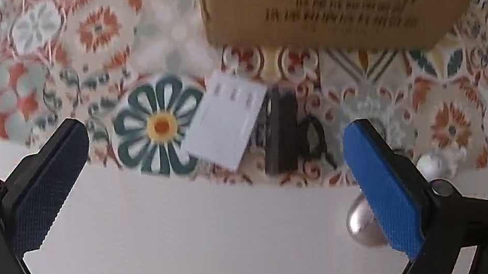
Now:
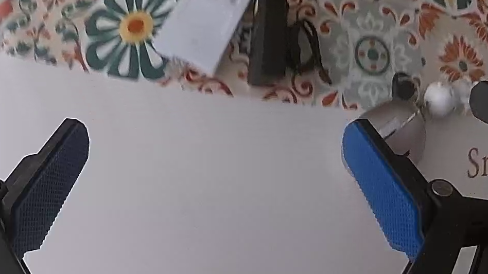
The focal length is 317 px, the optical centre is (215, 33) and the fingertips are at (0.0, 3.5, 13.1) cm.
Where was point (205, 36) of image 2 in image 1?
[227, 138]
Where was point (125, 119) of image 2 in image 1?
[161, 209]
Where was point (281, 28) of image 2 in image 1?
[293, 126]
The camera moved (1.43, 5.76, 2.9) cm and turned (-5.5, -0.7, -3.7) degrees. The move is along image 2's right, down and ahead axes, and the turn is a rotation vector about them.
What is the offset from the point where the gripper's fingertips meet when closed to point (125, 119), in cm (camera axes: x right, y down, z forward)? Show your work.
In image 1: (161, 209)
Lens distortion: too large to triangulate
Depth by eye ≈ 20.8 cm
Right of the camera ≈ -6.3 cm
Down from the camera ≈ 6.0 cm
From the fingertips = (right, down, depth) − fingertips = (-6.3, 6.0, 20.8) − (0.0, 3.5, 13.1) = (-6.3, 2.5, 7.7) cm
Would closing now pinch that exact spot? no
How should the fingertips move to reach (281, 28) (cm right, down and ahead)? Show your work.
In image 1: (293, 126)
Lens distortion: too large to triangulate
Depth by eye ≈ 20.4 cm
Right of the camera = (x − centre x) × depth / focal length = (281 − 215) × 20.4 / 317 = 4.2 cm
Down from the camera = (y − centre y) × depth / focal length = (28 − 33) × 20.4 / 317 = -0.3 cm
From the fingertips = (right, down, depth) − fingertips = (4.2, -0.3, 20.4) − (0.0, 3.5, 13.1) = (4.2, -3.8, 7.3) cm
Would closing now pinch that exact spot? no
